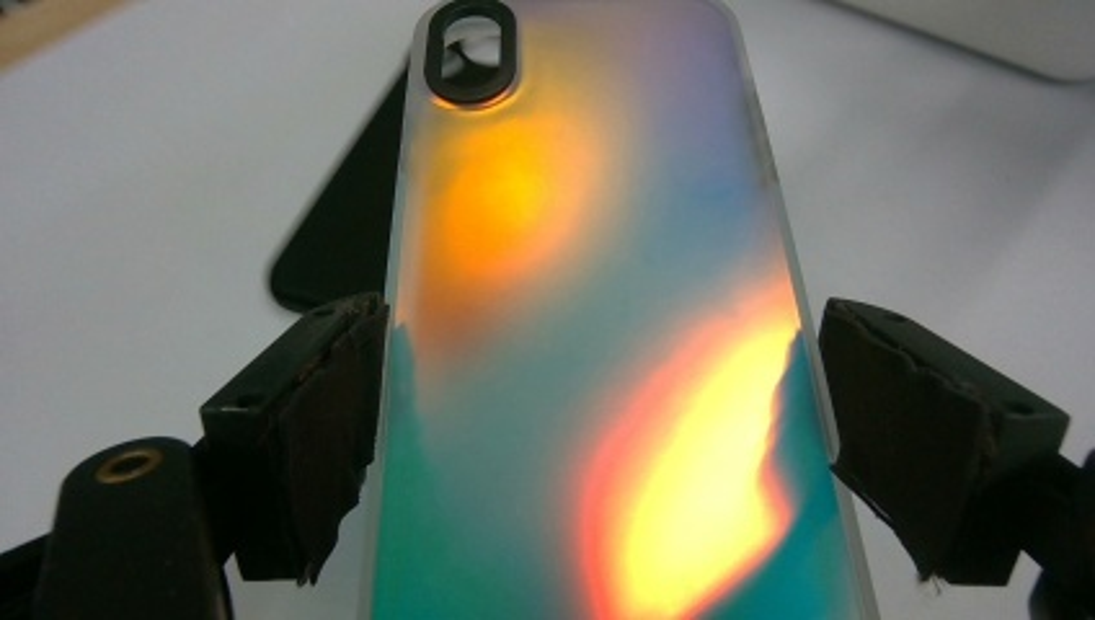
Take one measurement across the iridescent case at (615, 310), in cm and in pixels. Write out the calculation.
Physical span: about 6.5 cm
Edges: (393, 310), (804, 310)
Span in pixels = 804 - 393 = 411 px
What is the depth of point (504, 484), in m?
0.08
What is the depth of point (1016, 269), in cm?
17.5
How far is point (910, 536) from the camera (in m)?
0.07
